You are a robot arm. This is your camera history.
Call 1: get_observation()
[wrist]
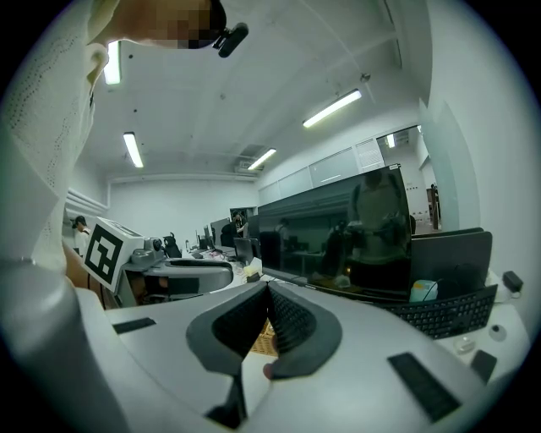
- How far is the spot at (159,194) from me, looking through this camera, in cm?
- 309 cm
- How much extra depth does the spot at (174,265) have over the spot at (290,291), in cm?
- 7 cm
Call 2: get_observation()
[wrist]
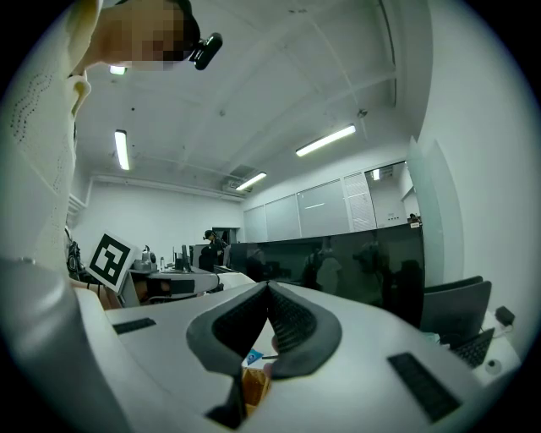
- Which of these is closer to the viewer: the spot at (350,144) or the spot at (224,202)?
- the spot at (350,144)
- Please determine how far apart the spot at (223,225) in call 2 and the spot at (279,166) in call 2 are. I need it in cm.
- 265 cm
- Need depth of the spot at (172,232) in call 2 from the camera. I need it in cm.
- 313 cm
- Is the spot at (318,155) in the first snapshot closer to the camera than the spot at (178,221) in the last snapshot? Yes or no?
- yes
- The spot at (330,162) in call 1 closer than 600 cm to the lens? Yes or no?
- yes
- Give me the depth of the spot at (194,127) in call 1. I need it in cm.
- 225 cm
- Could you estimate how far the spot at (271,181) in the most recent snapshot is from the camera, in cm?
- 372 cm
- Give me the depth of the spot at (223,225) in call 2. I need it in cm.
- 422 cm
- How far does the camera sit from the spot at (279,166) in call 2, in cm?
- 352 cm
